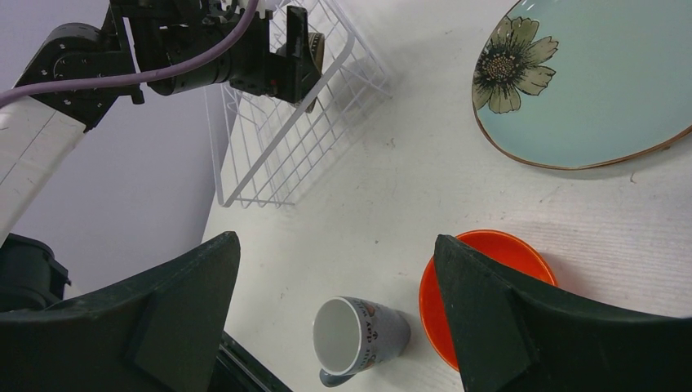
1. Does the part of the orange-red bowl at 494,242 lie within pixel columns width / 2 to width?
yes
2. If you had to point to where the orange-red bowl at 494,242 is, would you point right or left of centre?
right
